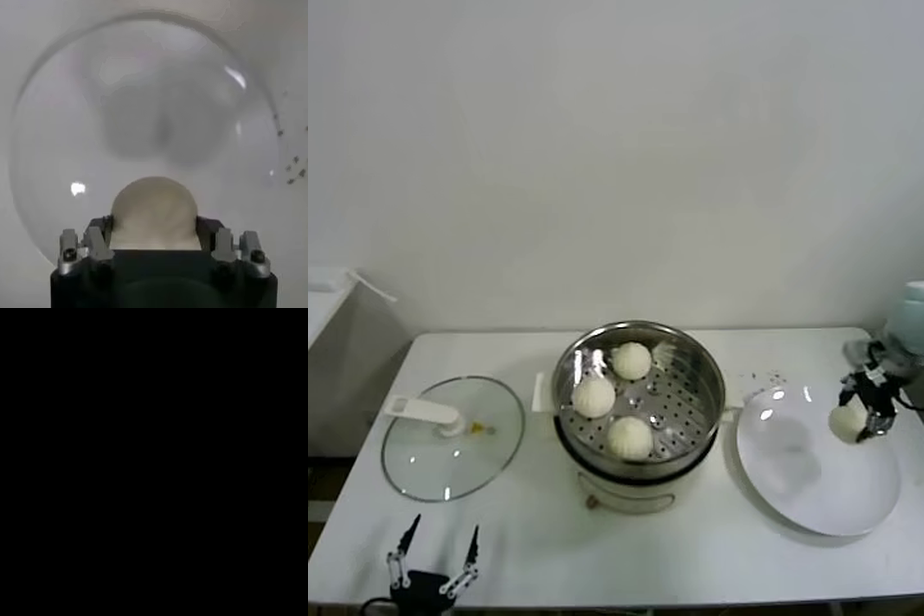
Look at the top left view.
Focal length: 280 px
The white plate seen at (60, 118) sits 0.319 m from the camera.
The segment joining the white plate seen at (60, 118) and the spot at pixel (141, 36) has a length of 0.128 m.
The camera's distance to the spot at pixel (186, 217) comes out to 0.228 m.
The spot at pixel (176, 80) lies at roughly 0.333 m from the camera.
